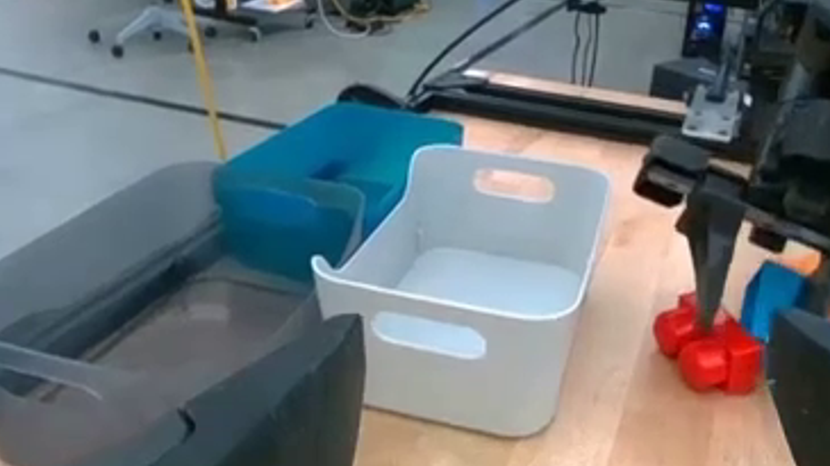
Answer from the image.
Which direction, right or left, do you sweep the blue block at (772,292) to get it farther from the gripper, as the camera sees it?

right

Suppose the blue block at (772,292) moved straight down the image without any sideways drift. Would it end up in the left half of the frame?

no

